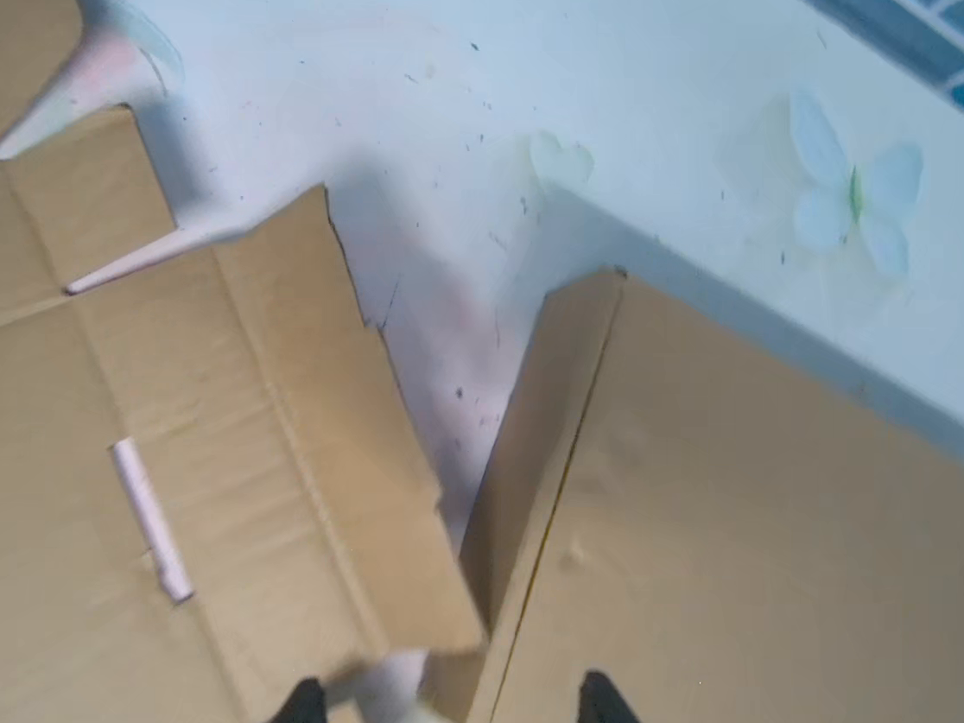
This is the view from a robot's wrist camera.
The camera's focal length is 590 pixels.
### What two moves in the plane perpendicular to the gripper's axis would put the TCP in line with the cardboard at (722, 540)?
Go 107 millimeters to the right and 66 millimeters down.

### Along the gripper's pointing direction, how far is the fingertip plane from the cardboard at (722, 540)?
109 millimeters or so.

